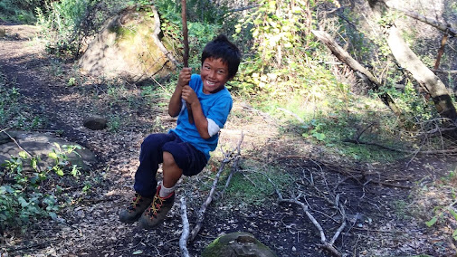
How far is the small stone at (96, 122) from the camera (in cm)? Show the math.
Edges: (83, 122), (107, 122)
Physical size ≈ 30.2 cm
Size in pixels = 107 - 83 = 24 px
Focal length ≈ 440 px
Depth = focal length · physical size / size in pixels = 440 · 30.2 / 24 = 553.7 cm
